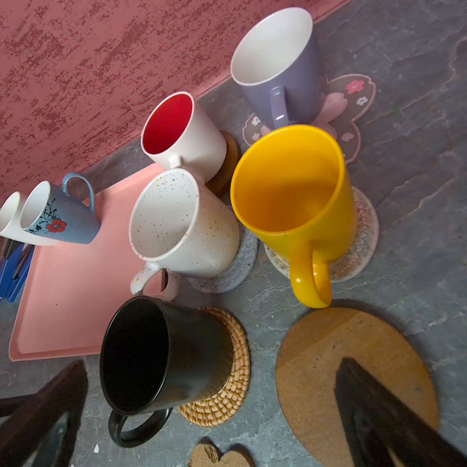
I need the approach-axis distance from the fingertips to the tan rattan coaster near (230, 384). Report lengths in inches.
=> 4.0 in
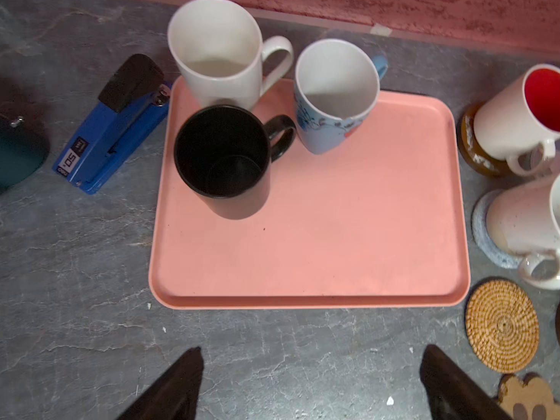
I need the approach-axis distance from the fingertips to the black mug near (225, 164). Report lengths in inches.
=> 9.5 in
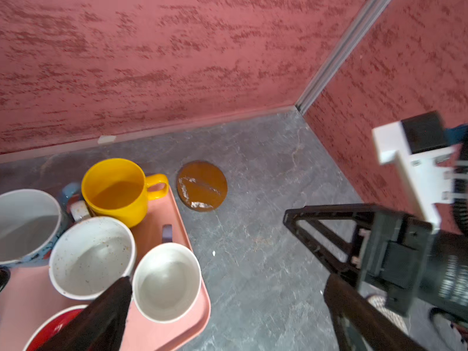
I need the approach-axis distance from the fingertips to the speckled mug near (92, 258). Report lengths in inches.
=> 6.4 in
